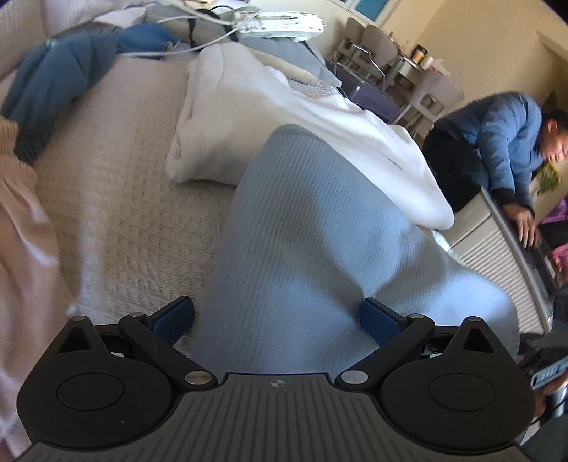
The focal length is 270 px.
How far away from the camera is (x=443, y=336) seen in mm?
79

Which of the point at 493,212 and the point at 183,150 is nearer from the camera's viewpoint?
the point at 183,150

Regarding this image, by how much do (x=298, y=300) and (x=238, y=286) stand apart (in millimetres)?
27

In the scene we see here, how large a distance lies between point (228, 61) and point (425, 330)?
249mm

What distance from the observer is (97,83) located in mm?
193

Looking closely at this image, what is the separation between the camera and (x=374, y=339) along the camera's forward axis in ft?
0.38

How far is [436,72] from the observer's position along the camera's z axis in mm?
1692

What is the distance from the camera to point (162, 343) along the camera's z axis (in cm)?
7.4

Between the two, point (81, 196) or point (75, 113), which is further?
point (75, 113)

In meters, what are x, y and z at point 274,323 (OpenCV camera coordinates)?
(-0.002, 0.035, 0.109)

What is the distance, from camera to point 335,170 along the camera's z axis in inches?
5.60

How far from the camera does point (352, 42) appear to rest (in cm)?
217.5

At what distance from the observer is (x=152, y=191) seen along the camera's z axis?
168 mm

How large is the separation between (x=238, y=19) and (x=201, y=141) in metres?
0.35

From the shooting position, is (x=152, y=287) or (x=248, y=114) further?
(x=248, y=114)

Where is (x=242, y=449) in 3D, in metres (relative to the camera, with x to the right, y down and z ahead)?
(-0.007, 0.039, 0.038)

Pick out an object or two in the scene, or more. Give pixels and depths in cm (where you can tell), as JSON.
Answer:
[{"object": "light blue knit garment", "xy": [312, 242], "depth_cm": 12.8}, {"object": "folded white garment", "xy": [284, 117], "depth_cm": 20.2}, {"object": "dark blue garment", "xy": [53, 82]}]

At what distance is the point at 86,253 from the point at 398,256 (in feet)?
0.62
